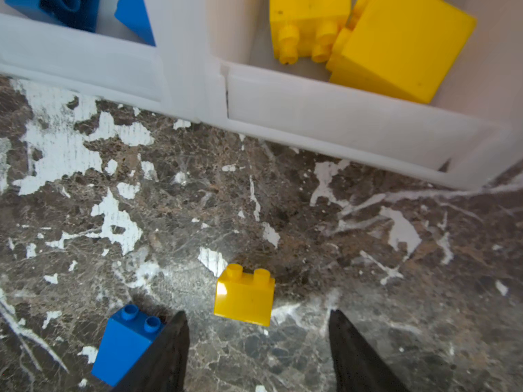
With the gripper not moving, is it right or left that the yellow brick located at column 392, row 58 must go in the image to align with it?
Answer: Left.
Consider the yellow brick located at column 392, row 58. Is the blue brick located at column 130, row 14 to its right or its left in the image?
Answer: Left.
In this gripper-camera view, which is farther from the fingertips: the blue lego located at column 133, row 330 or the yellow lego located at column 244, row 291?
Answer: The blue lego.
The yellow brick located at column 392, row 58 stays put; to reach it, must the blue lego located at column 133, row 330 move farther from the camera or closer to it?
Answer: Closer.
Assuming the blue brick located at column 130, row 14 stays put, should the yellow lego located at column 244, row 291 be carried down or up in the picture to reach it?
Answer: Up.
